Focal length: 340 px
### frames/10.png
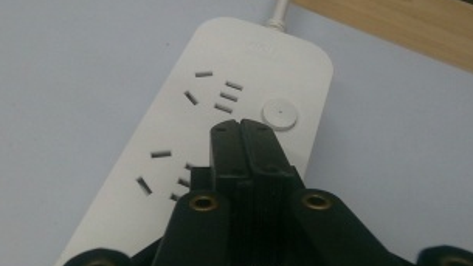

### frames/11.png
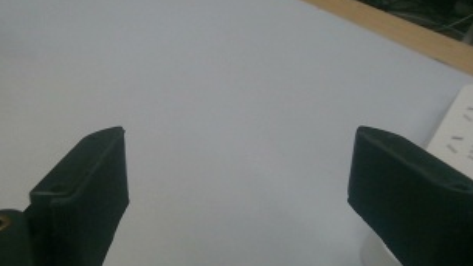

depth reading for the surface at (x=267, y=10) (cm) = 43.5
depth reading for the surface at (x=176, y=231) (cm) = 22.7
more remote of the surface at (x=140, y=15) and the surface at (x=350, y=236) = surface at (x=140, y=15)
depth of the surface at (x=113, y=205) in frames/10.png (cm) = 11.2
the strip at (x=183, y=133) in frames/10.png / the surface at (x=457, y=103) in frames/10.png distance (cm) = 15.5
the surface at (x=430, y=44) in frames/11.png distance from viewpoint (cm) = 43.7
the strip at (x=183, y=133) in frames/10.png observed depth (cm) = 12.8
